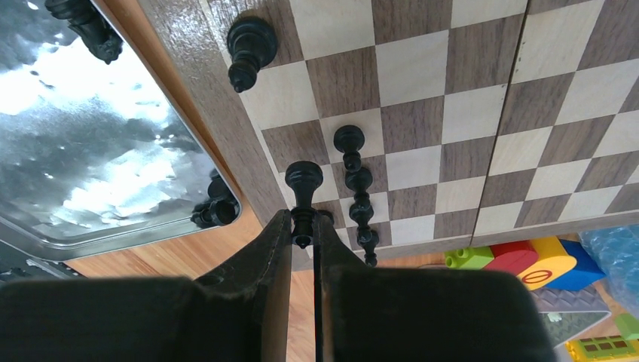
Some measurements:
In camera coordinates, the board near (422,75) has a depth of 14.2 centimetres.
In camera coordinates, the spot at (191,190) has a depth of 22.3 centimetres.
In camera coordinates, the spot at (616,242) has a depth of 24.8 centimetres.
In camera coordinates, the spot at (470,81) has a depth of 14.5 centimetres.
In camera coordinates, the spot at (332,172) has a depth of 18.4 centimetres.
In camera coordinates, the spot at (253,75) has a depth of 10.8 centimetres.
